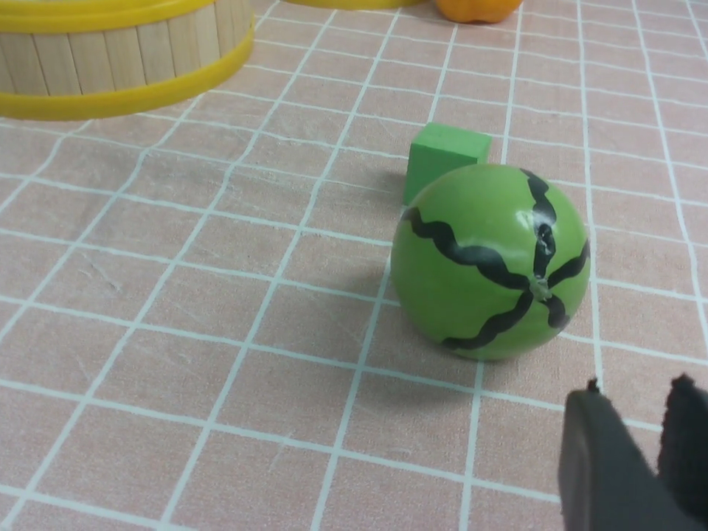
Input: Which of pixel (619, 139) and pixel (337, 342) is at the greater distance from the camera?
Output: The farther one is pixel (619, 139).
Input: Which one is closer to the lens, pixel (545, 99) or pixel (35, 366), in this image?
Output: The nearer one is pixel (35, 366).
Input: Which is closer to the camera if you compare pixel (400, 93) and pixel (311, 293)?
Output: Going with pixel (311, 293).
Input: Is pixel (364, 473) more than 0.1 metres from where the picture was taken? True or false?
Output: true
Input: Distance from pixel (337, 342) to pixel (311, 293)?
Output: Approximately 0.032 metres.
